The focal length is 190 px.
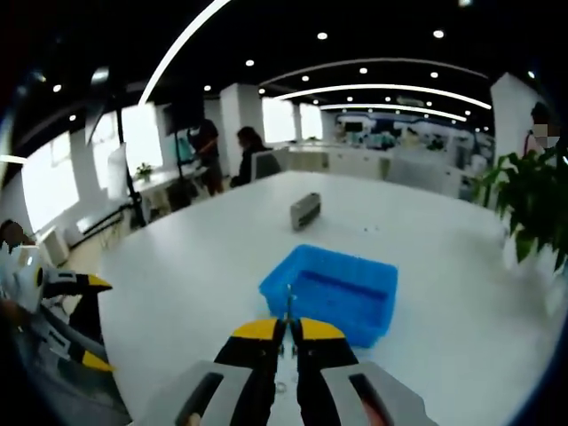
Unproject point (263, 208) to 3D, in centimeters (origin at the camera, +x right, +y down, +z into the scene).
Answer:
(-7.9, -6.3, 63.4)

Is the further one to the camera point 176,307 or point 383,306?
point 176,307

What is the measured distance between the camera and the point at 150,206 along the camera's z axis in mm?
1734

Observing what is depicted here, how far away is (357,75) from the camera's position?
315.5cm

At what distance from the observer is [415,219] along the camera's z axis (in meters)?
0.475

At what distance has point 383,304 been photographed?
24.0cm

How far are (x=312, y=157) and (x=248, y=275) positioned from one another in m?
3.578

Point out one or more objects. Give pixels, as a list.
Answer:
- tweezers (288,307)

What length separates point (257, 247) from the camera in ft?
1.378

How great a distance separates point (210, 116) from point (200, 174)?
110.99 inches

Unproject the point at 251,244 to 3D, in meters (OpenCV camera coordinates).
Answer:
(-0.081, 0.041, 0.431)

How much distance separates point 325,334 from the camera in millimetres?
81

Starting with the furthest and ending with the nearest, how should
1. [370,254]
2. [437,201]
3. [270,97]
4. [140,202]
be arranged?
[270,97]
[140,202]
[437,201]
[370,254]

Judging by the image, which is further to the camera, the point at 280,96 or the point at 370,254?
the point at 280,96

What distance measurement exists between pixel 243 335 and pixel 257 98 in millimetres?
4704

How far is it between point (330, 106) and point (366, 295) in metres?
6.460

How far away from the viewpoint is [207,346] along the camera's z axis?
200mm

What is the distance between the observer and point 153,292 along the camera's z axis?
28.7 centimetres
